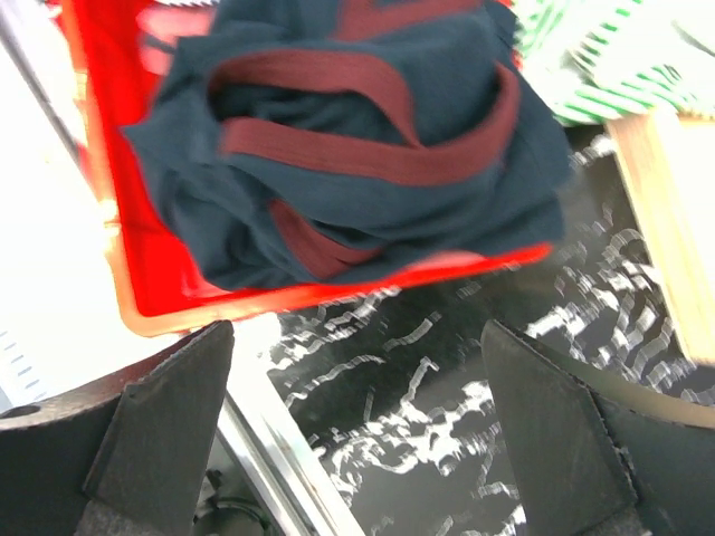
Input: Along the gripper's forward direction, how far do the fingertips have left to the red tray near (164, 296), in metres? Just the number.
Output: 0.106
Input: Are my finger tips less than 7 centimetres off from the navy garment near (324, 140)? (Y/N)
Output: N
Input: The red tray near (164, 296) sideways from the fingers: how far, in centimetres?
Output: left by 13.8
